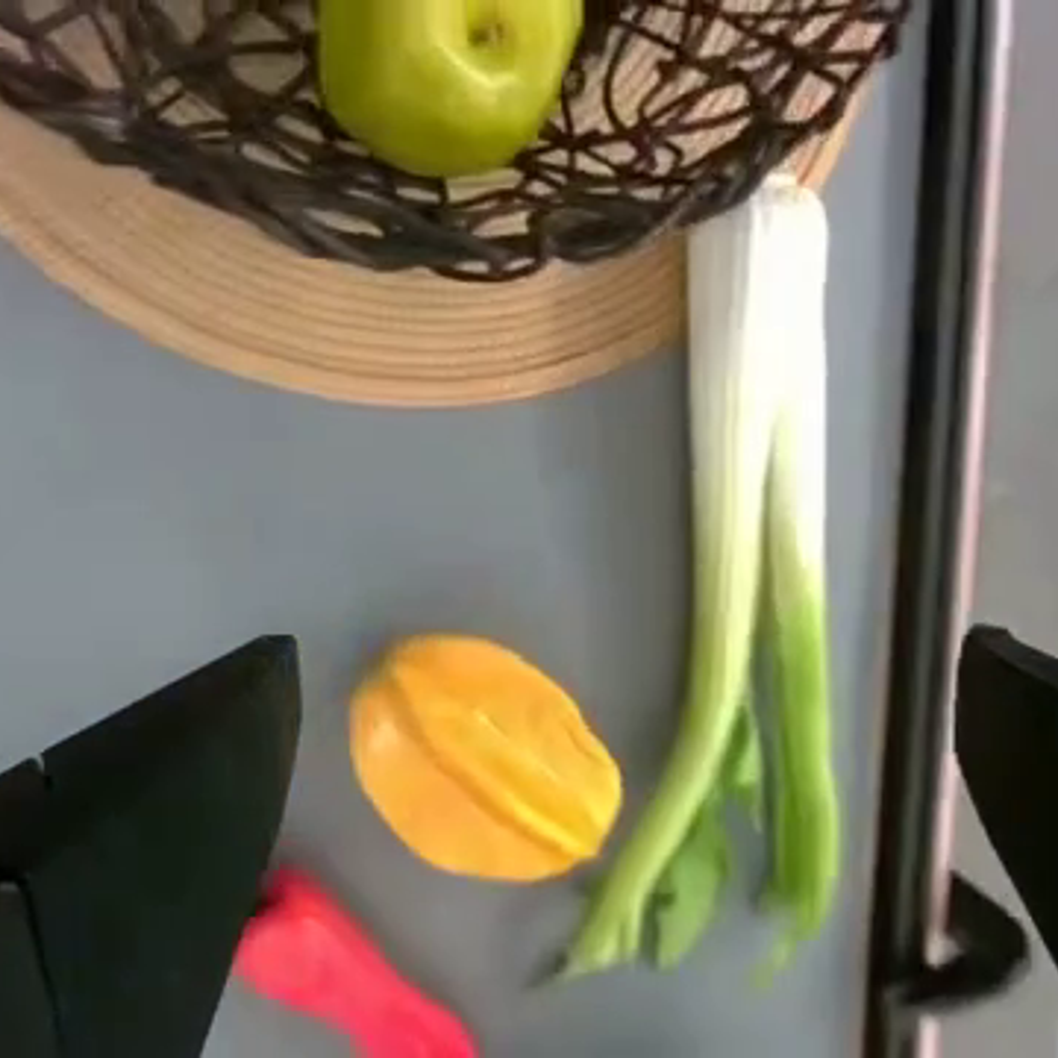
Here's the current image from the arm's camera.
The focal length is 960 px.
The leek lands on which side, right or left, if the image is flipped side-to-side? left
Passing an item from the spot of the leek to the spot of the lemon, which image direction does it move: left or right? left
